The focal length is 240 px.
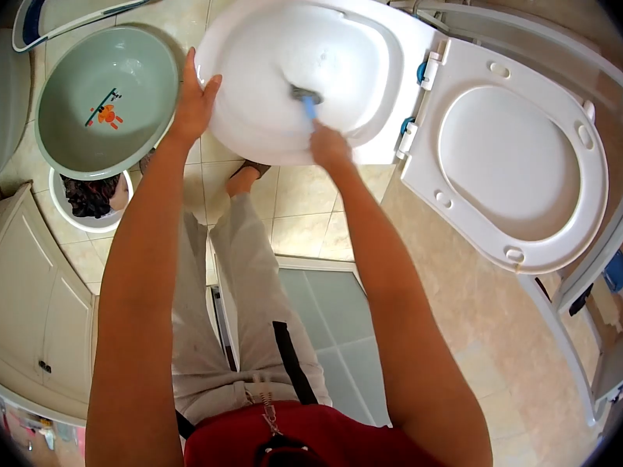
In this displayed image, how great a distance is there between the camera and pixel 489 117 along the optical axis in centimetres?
37.0

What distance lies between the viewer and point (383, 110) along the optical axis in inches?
20.19

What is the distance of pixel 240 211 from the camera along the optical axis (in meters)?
0.746

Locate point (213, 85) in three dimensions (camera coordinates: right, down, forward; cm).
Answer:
(-15.0, -22.3, 29.1)

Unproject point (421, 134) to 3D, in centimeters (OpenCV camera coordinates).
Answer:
(23.8, -20.8, 44.2)

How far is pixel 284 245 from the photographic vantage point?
1.233 m

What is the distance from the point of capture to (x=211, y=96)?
0.962ft

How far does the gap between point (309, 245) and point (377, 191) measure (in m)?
0.471

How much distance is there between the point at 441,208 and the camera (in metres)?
0.445

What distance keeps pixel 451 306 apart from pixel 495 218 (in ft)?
2.234

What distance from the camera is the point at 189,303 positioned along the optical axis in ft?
1.557

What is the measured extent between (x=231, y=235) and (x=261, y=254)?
13.5cm

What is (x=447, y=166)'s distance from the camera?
431mm

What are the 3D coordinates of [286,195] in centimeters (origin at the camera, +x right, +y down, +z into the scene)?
(-10.9, -16.3, 102.1)

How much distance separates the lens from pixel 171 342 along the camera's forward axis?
0.658 ft

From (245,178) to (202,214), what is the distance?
252mm
